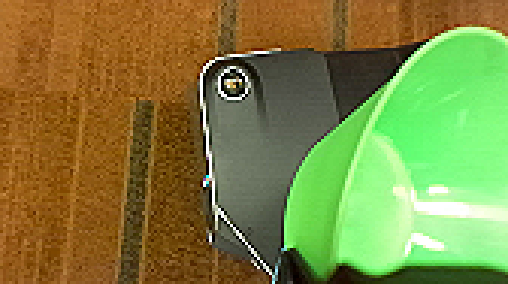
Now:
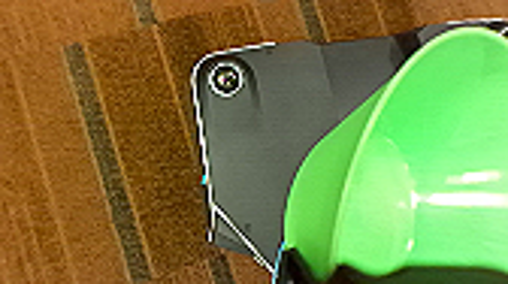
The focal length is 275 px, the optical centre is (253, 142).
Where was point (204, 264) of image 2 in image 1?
out of view
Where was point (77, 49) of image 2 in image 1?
[147, 107]
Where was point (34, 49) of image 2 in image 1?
[108, 95]
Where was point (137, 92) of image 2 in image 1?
[187, 167]
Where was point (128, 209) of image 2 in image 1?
[134, 278]
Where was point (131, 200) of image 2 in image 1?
[141, 270]
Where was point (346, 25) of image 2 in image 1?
hidden
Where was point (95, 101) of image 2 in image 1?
[145, 162]
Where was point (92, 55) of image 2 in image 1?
[159, 118]
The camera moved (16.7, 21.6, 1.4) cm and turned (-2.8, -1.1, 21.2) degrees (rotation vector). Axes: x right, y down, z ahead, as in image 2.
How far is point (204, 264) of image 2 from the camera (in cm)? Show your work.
Same point in image 1: out of view, so can't triangulate
Depth ≈ 69.7 cm
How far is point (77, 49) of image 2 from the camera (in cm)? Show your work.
Same point in image 1: (147, 107)
Lens distortion: small
Corrected for the turn = (147, 107) rotated by (2.8, 1.1, -21.2) degrees = (145, 134)
Disparity in y = 134 − 49 = 85 px
Pixels from centre = 134 − 142 = -8 px
Depth = (focal length × move down − pixels from centre × move ahead) / disparity = (275 × 21.6 − (-8) × 1.4) / 85 = (5940 − (-11.2)) / 85 = 5951.2 / 85 = 70.0 cm
